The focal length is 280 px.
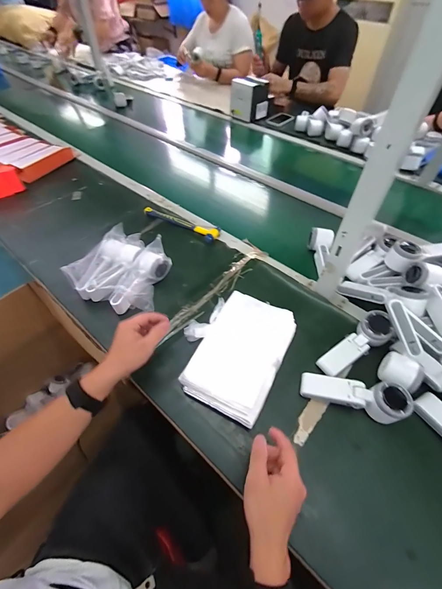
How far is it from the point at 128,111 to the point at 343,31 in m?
1.098

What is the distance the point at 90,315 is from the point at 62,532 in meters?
0.444

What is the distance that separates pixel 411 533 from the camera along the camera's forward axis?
39.4 cm

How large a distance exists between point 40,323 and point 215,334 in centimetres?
66.2

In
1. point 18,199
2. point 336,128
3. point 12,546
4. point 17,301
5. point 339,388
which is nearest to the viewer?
point 339,388

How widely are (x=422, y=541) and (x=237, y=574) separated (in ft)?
1.005

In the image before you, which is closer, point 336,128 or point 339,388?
point 339,388

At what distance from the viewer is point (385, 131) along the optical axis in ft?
1.199

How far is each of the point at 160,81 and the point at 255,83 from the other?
2.720 ft

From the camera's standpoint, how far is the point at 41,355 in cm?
96.0

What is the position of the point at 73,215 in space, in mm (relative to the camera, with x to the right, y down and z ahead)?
(-444, -238, 830)

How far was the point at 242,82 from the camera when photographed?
1.216 metres

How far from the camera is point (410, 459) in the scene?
44.2 centimetres

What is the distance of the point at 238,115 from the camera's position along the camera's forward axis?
1316 millimetres

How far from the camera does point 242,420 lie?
445 millimetres

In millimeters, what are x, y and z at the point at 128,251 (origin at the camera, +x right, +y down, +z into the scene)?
(-219, -102, 652)

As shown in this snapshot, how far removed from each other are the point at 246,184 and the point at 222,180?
0.238 metres

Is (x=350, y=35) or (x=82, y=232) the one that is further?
(x=350, y=35)

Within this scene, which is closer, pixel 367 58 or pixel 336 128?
pixel 336 128

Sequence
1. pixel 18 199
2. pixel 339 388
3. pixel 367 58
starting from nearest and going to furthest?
pixel 339 388 < pixel 18 199 < pixel 367 58

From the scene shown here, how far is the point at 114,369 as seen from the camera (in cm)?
43.9

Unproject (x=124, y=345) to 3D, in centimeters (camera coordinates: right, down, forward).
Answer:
(-15.8, 8.4, 45.1)

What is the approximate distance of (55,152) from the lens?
38.62 inches
